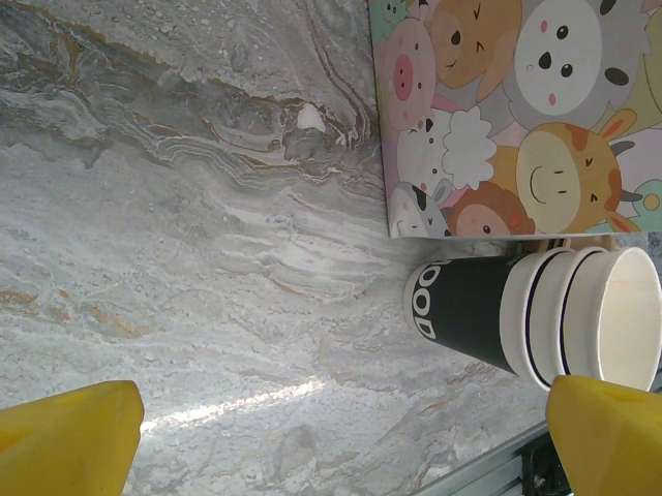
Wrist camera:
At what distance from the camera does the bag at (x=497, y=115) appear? 8.4 in.
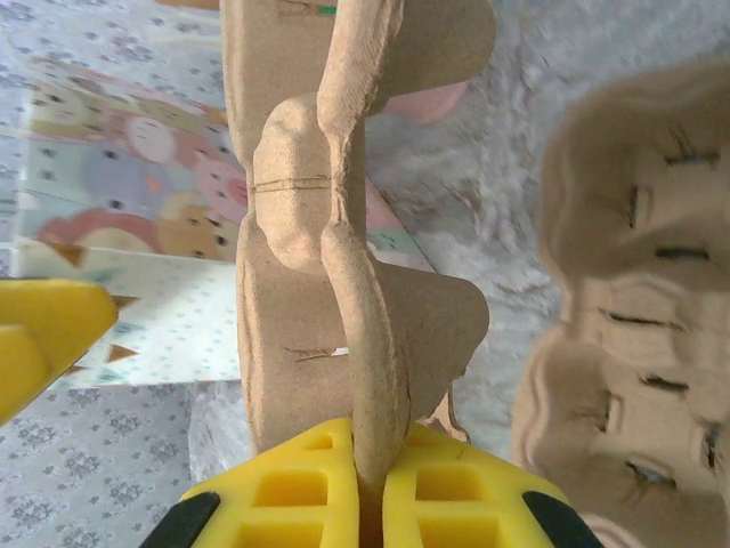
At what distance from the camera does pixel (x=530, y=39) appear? 11.9 in.
